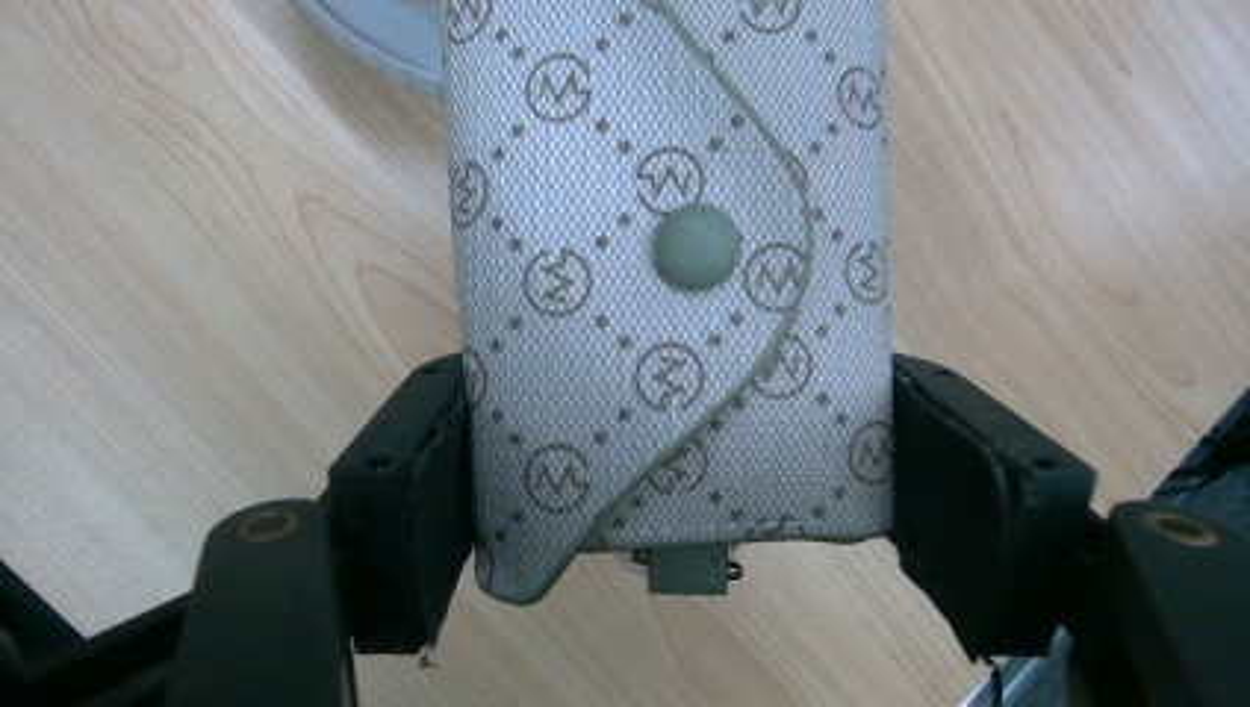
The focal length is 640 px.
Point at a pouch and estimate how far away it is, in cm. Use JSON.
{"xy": [664, 266], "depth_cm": 7.7}
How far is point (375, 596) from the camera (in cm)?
6.9
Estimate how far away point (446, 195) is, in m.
0.210
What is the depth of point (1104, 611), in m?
0.063
